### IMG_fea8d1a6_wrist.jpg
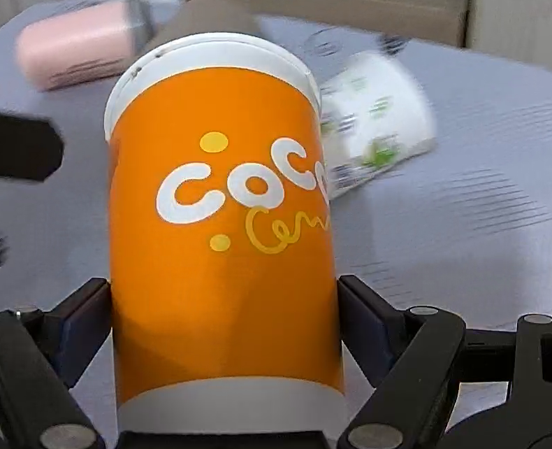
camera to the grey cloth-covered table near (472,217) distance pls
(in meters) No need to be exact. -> about 0.29 m
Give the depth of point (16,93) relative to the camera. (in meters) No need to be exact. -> about 0.42 m
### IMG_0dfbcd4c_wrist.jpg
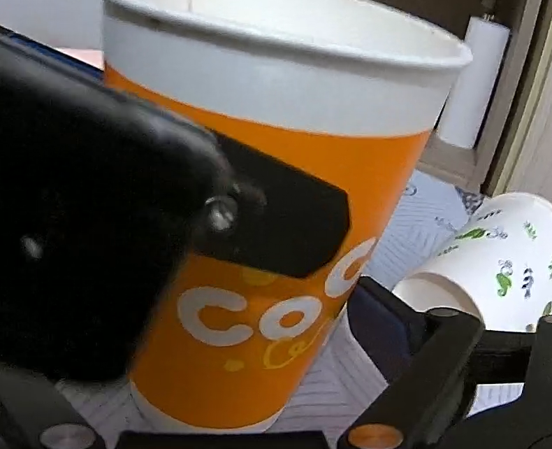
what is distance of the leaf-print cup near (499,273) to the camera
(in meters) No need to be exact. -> about 0.19 m
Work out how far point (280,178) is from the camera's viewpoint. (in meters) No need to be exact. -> about 0.08 m
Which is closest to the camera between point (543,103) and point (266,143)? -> point (266,143)
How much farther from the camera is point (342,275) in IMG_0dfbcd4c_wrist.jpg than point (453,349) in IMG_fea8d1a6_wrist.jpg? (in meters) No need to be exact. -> 0.04 m
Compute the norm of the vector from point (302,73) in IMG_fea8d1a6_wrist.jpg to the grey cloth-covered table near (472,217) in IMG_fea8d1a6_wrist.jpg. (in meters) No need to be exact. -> about 0.17 m
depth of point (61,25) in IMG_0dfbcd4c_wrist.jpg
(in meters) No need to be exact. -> about 1.19 m
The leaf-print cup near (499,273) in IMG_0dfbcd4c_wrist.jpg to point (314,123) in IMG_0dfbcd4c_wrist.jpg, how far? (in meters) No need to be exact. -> about 0.13 m
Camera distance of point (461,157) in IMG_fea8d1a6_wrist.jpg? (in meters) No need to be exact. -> about 0.32 m
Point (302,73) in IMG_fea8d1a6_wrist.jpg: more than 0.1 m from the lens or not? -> yes
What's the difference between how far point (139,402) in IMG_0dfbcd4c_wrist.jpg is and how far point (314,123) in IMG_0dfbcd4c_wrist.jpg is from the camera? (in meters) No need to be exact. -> about 0.07 m
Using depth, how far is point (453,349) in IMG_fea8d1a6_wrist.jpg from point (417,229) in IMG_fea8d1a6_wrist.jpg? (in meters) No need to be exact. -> about 0.21 m
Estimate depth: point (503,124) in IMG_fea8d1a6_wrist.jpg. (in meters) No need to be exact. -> about 0.34 m
